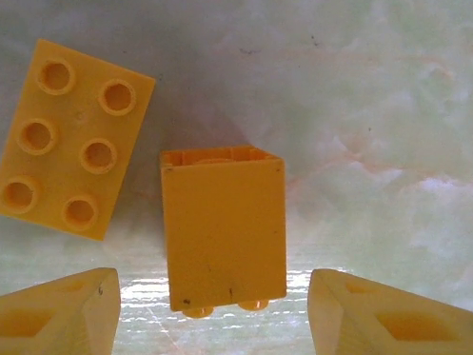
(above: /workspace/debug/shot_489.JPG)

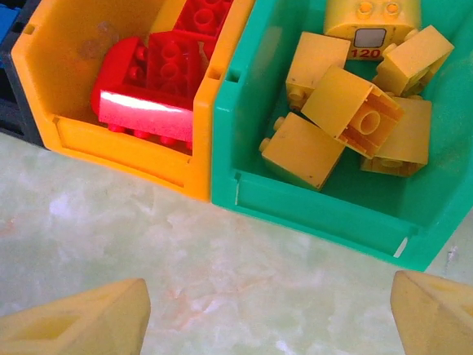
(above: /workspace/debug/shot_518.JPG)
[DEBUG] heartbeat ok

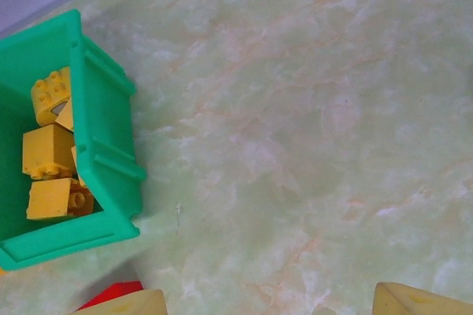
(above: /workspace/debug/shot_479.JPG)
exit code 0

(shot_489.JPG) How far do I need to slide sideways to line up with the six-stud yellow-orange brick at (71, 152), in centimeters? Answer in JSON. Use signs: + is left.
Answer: {"left_cm": 3.8}
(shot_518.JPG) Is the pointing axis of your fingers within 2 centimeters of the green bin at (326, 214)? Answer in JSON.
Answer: {"estimate": false}
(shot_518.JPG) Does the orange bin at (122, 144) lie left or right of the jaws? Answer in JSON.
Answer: {"estimate": "left"}
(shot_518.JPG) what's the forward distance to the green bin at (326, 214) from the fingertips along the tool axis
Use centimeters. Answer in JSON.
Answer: {"estimate_cm": 7.0}
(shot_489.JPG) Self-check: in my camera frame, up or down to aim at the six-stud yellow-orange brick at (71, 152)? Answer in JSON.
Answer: {"estimate": "up"}
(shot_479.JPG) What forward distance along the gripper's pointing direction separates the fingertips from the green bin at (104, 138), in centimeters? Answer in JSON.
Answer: {"estimate_cm": 17.1}
